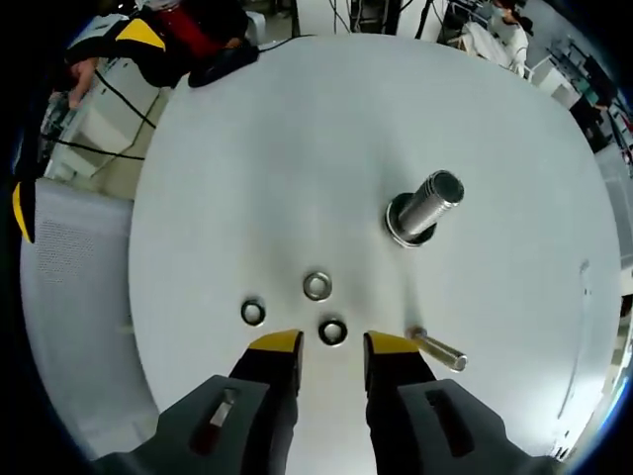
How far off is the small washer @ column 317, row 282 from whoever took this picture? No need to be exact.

14cm.

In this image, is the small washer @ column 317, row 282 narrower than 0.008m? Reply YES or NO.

NO

